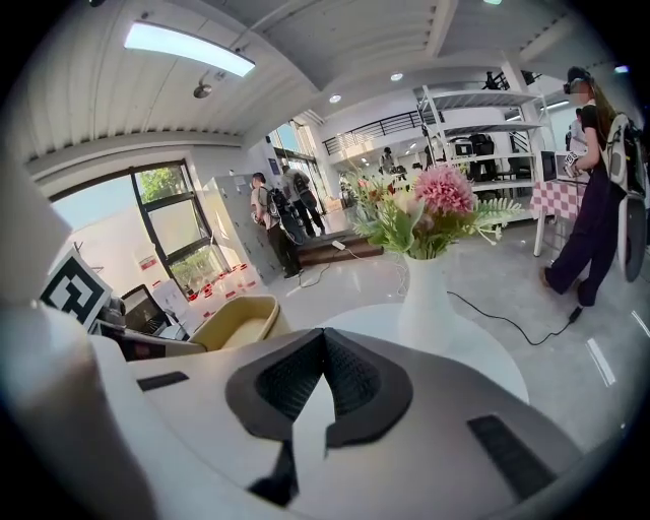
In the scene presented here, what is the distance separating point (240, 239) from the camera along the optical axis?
2.042 metres

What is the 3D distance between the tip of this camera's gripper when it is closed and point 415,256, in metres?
0.150

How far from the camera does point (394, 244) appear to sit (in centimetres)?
18.0

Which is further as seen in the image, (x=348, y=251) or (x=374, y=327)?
(x=348, y=251)

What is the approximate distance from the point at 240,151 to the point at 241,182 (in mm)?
1184

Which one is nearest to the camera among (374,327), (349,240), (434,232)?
(434,232)

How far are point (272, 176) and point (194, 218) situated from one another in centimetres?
209.9

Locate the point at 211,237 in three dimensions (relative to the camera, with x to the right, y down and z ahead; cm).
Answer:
(-194.1, -33.1, 221.8)

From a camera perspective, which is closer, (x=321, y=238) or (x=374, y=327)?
(x=374, y=327)

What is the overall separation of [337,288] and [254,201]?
171.8 cm

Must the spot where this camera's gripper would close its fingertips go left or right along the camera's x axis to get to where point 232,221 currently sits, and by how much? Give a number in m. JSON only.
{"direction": "left", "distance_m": 1.342}

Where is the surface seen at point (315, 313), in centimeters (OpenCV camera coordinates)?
(-11.4, 55.1, 143.9)

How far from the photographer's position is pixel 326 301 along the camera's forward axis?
156.5cm

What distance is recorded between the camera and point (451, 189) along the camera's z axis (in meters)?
0.116

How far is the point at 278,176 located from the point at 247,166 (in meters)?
0.985

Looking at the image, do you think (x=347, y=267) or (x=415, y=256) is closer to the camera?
(x=415, y=256)

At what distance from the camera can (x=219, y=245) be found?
228.0 cm

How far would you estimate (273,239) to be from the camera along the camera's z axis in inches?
85.65

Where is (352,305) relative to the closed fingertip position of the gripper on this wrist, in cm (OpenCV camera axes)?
(24.9, 40.2, 128.4)

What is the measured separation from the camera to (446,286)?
1.138 meters

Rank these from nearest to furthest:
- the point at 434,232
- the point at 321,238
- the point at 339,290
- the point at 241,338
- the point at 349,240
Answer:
the point at 434,232 → the point at 241,338 → the point at 339,290 → the point at 349,240 → the point at 321,238

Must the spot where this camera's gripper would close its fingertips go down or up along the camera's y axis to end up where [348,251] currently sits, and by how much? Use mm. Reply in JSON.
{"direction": "up", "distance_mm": 136}

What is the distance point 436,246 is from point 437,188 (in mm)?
73

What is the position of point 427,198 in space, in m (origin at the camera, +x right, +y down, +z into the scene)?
(0.101, -0.059, 0.133)

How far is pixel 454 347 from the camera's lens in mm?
208

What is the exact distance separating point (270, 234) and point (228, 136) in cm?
227.5

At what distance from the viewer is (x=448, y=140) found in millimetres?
1340
